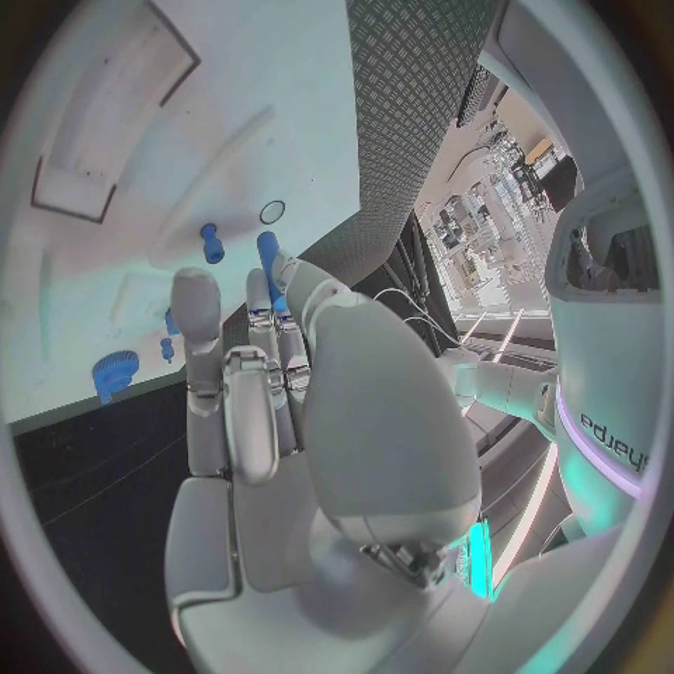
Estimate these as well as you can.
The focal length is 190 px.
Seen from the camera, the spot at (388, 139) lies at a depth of 0.13 m.
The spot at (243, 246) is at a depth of 0.15 m.
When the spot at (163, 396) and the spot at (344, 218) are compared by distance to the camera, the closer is the spot at (344, 218).
